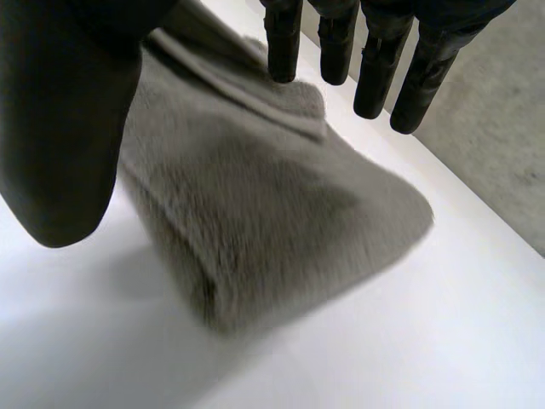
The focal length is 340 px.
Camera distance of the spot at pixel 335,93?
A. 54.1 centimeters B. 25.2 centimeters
A
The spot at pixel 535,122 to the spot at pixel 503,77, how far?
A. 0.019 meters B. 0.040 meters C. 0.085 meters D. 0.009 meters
C
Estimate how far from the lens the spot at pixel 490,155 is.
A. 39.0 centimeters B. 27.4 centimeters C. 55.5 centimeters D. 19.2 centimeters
C
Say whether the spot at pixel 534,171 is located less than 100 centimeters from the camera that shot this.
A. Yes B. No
A
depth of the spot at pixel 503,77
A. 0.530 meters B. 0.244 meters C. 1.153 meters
A
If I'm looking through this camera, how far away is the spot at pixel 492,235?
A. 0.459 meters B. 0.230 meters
A
